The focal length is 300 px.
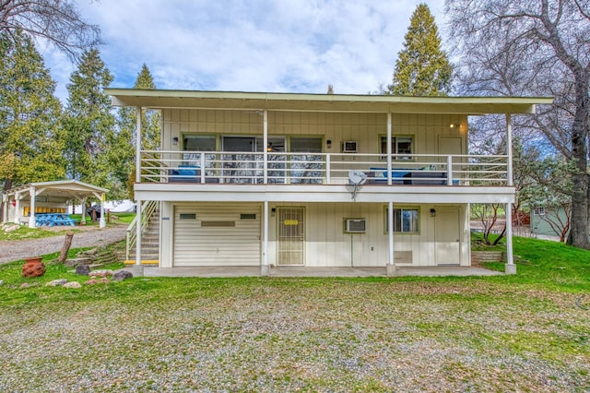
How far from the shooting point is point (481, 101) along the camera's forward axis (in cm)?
815

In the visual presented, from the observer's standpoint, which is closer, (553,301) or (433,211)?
(553,301)

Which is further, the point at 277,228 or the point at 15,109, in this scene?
the point at 15,109

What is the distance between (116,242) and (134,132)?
1921cm

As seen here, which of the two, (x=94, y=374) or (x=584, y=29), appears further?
(x=584, y=29)

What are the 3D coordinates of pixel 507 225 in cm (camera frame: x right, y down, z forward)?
(604, 82, 859)

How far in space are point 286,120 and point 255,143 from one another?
4.08 ft

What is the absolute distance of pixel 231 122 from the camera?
977 centimetres

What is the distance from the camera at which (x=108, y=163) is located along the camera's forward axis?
26125mm

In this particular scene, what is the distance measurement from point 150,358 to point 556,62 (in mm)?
15329

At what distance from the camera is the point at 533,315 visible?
16.7 ft

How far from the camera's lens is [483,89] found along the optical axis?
42.4ft

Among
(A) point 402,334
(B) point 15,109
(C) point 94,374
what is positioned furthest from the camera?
(B) point 15,109

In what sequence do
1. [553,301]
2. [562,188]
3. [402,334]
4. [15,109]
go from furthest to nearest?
[15,109] → [562,188] → [553,301] → [402,334]

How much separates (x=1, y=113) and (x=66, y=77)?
7.66 metres

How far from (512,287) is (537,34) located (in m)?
9.80

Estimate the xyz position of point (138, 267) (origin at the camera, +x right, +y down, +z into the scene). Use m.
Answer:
(-4.14, 1.89, 8.01)

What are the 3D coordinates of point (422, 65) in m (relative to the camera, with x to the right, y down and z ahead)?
(10.02, -10.24, 23.73)

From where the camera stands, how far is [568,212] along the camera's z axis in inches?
666

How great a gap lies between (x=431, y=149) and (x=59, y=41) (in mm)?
12675

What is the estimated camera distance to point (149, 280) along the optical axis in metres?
7.53

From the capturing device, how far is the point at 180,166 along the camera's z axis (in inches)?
380

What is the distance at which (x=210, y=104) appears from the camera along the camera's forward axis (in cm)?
825
